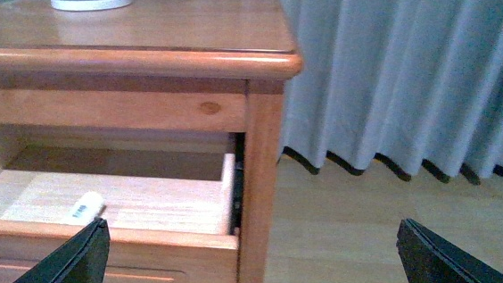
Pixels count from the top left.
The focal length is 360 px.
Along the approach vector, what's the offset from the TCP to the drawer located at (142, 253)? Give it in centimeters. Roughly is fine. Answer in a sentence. Only counting the approach direction, the drawer located at (142, 253) is forward of the fingertip plane by 15 cm.
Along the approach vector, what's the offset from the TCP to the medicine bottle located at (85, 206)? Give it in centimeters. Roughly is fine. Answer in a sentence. Only counting the approach direction, the medicine bottle located at (85, 206) is forward of the fingertip plane by 27 cm.
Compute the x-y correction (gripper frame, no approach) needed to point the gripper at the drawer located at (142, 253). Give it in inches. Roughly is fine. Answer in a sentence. The in-plane displacement from the gripper axis to the drawer located at (142, 253) amounts to 3 in left and 7 in down.
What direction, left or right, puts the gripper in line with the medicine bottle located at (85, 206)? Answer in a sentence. With respect to the fingers, the medicine bottle located at (85, 206) is located on the left.
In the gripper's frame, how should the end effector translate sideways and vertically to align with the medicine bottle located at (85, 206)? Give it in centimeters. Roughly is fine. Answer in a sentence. The alignment correction needed for the medicine bottle located at (85, 206) in the tool frame is 18 cm left and 21 cm down.
